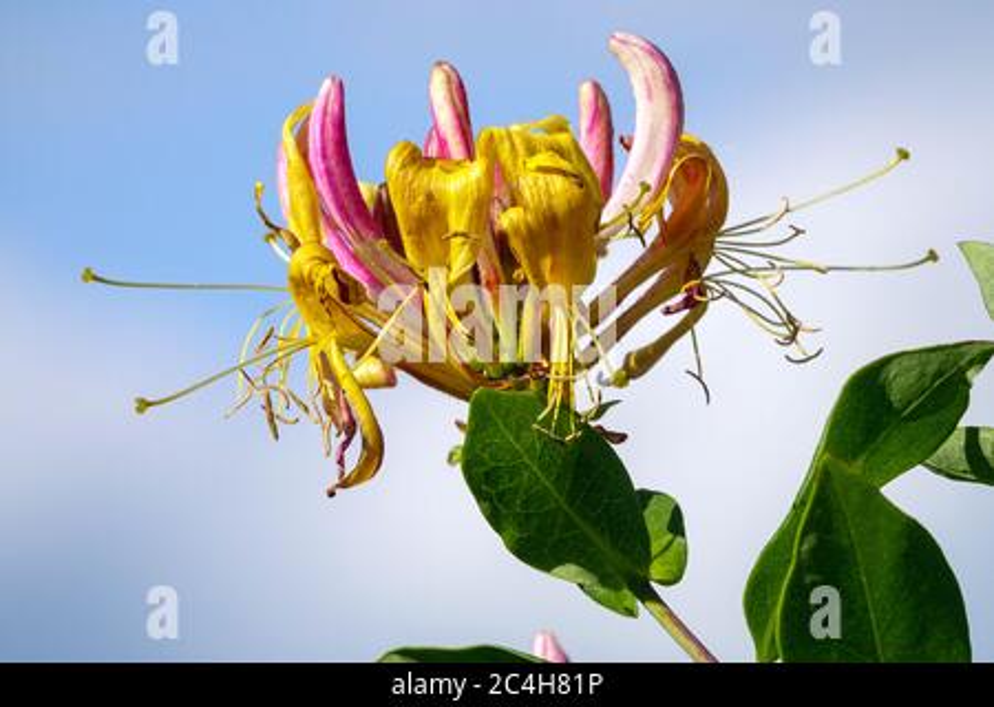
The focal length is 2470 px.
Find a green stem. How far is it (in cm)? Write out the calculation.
Pixel: (674, 626)
Opposite edges: (641, 591), (707, 661)
Apparent span = √((707 − 641)² + (661 − 591)²) = 96 px
True span ≈ 1.1 cm
Depth = focal length × true span ÷ apparent span = 2470 × 1.1 ÷ 96 = 28.3 cm
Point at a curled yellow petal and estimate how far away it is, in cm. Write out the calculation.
Pixel: (546, 199)
Opposite edges: (524, 124), (570, 286)
Apparent span = √((570 − 524)² + (286 − 124)²) = 168 px
True span ≈ 2.1 cm
Depth = focal length × true span ÷ apparent span = 2470 × 2.1 ÷ 168 = 30.9 cm
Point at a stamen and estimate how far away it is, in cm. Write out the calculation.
Pixel: (175, 286)
Opposite edges: (82, 279), (286, 290)
Apparent span = √((286 − 82)² + (290 − 279)²) = 204 px
True span ≈ 2.9 cm
Depth = focal length × true span ÷ apparent span = 2470 × 2.9 ÷ 204 = 35.1 cm
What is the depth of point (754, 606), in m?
0.289
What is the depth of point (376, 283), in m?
0.328
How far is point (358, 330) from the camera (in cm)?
32.6
